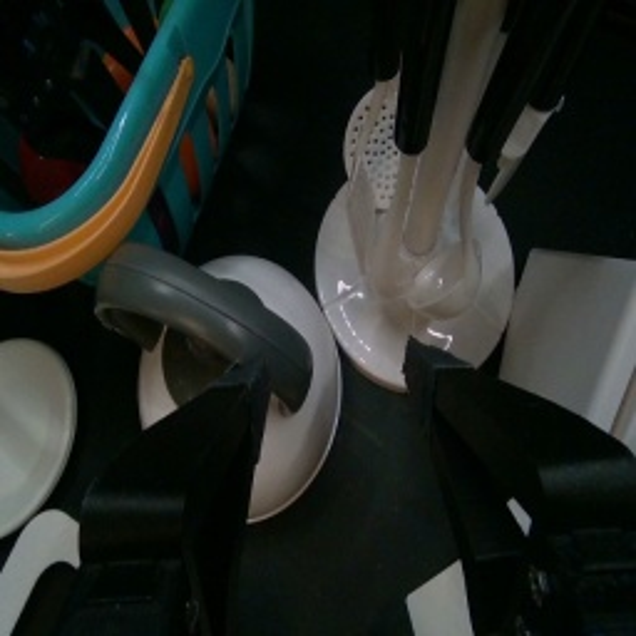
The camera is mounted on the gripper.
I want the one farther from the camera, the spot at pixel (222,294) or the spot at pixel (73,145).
The spot at pixel (73,145)

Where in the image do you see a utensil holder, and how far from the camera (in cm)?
(423,262), 22 centimetres

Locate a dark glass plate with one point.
Dark glass plate not visible

